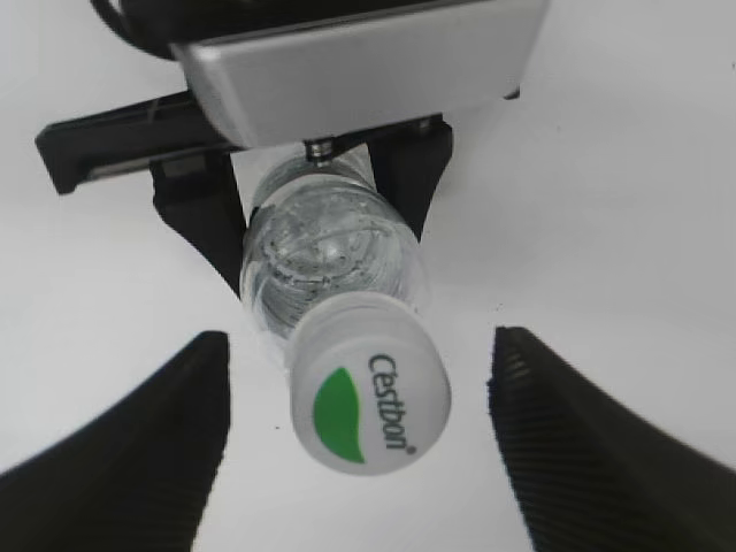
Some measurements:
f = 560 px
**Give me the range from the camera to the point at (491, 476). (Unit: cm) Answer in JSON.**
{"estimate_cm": 33.0}

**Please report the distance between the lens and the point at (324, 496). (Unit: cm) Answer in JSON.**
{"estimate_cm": 31.8}

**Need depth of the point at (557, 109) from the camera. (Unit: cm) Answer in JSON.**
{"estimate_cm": 28.0}

